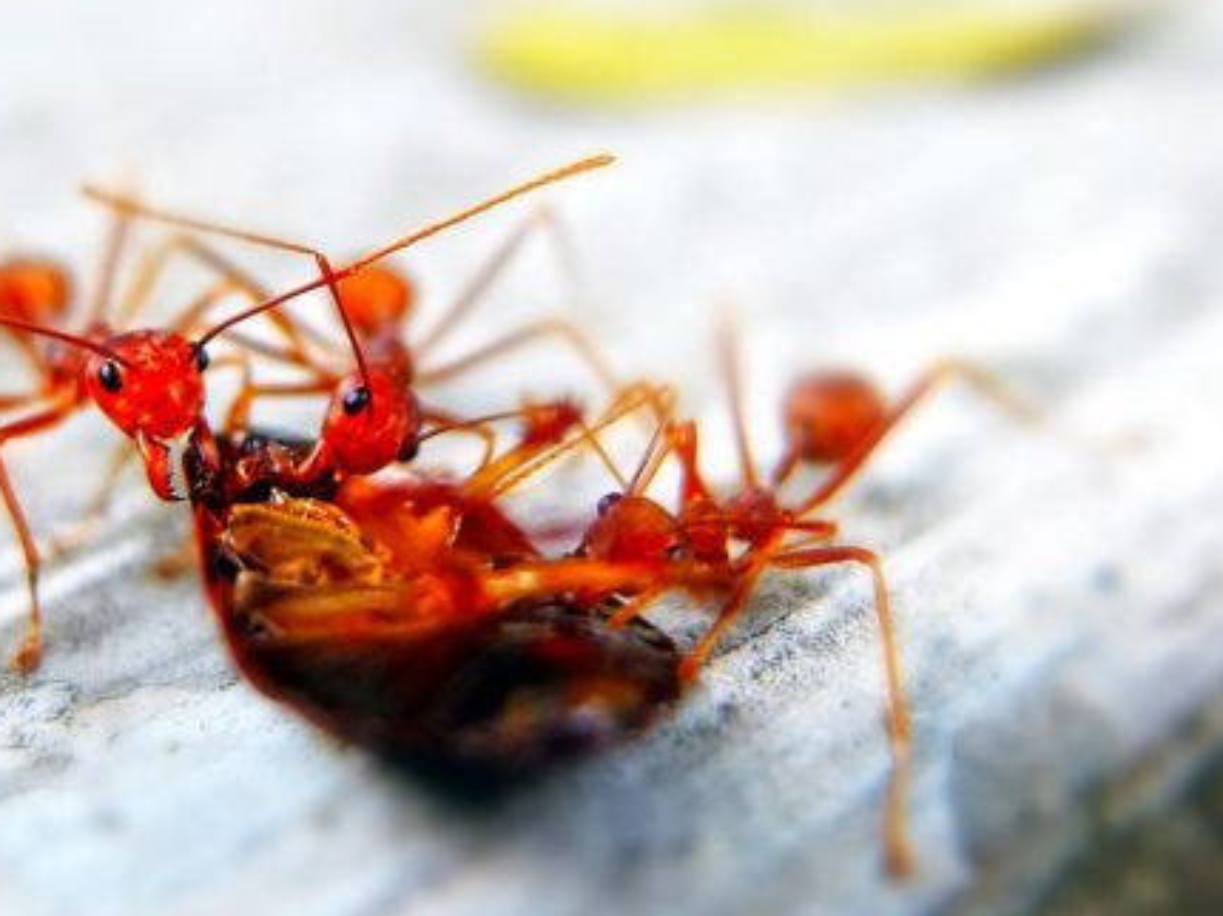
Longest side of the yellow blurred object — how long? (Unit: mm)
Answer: 13 mm
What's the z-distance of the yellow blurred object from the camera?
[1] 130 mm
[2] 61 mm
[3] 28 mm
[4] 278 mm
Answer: [2] 61 mm
